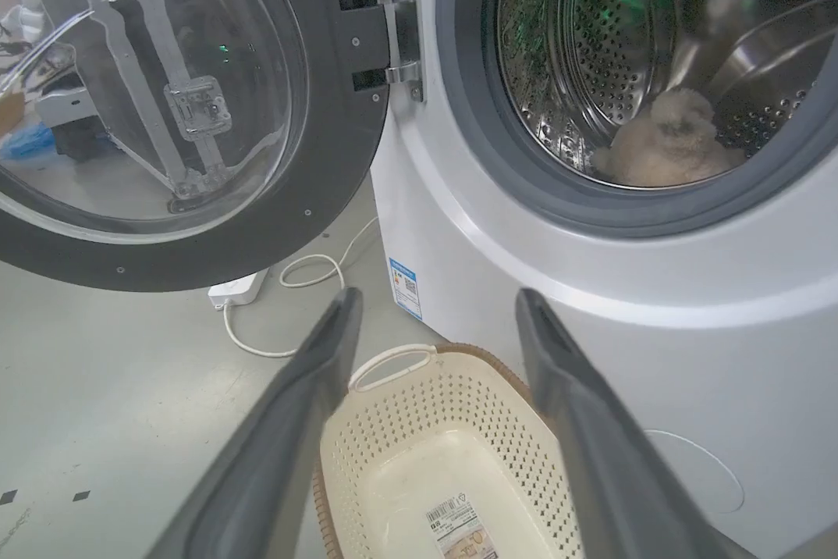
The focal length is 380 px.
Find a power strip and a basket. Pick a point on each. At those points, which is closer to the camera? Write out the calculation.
Power strip: at (239, 291), depth: about 81.0 cm
Basket: at (440, 478), depth: about 49.9 cm
Comparison: 49.9 < 81.0
Closer to the camera: basket
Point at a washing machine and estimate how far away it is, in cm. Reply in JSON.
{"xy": [734, 282], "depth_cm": 28.7}
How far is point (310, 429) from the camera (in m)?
0.076
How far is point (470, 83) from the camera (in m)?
0.399
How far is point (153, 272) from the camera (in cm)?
41.7
